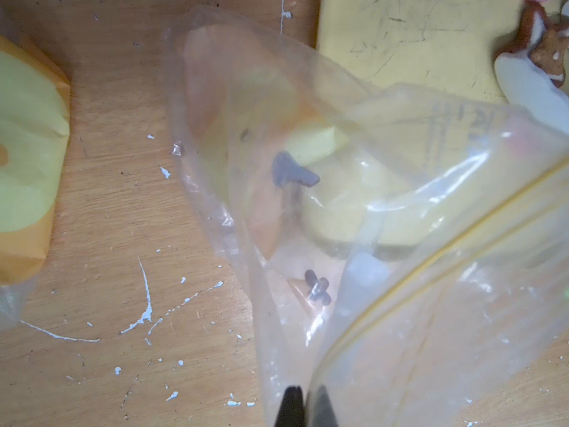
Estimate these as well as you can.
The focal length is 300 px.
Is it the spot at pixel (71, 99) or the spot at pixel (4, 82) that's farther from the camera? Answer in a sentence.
The spot at pixel (71, 99) is farther.
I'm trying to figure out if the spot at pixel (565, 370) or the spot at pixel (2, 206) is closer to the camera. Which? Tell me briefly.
The spot at pixel (2, 206), by the look of it.
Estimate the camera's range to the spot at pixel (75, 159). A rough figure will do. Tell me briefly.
Approximately 186 millimetres.
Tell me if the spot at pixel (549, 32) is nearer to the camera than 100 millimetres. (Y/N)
N
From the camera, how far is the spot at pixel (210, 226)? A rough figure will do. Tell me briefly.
203 millimetres, roughly.
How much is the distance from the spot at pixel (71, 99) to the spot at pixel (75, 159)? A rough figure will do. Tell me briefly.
Somewhere around 32 millimetres.
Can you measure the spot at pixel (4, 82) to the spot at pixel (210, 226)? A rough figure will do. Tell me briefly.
Close to 116 millimetres.
